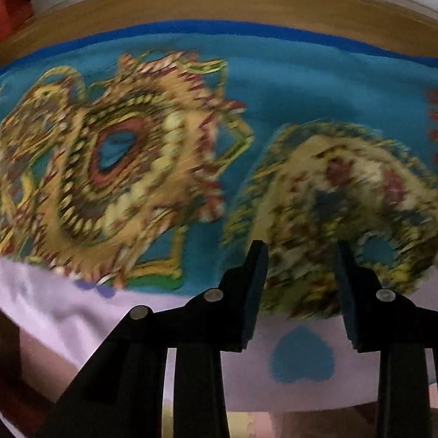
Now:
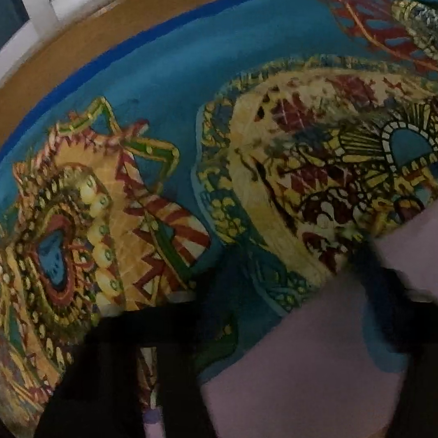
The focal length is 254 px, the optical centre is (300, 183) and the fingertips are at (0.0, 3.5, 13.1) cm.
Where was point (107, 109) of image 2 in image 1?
[223, 74]
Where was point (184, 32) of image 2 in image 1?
[315, 52]
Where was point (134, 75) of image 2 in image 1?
[257, 62]
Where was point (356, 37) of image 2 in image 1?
[434, 142]
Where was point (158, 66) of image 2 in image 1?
[278, 69]
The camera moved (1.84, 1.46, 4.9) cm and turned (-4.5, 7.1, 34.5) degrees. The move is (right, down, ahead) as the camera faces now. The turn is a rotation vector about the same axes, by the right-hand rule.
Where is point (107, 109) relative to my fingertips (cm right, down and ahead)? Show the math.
In image 1: (223, 74)
Lens distortion: too large to triangulate
Estimated depth ≈ 16.2 cm
Right of the camera ≈ -16.5 cm
Down from the camera ≈ -6.3 cm
Offset = (right, down, depth) - fingertips = (-16.5, -6.3, 16.2) - (0.0, 3.5, 13.1) = (-16.5, -9.8, 3.1) cm
Between the fingers? no
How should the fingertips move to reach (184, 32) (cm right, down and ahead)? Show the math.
In image 1: (315, 52)
Lens distortion: too large to triangulate
Estimated depth ≈ 21.4 cm
Right of the camera ≈ -12.4 cm
Down from the camera ≈ -16.2 cm
Offset = (right, down, depth) - fingertips = (-12.4, -16.2, 21.4) - (0.0, 3.5, 13.1) = (-12.4, -19.7, 8.3) cm
Between the fingers? no
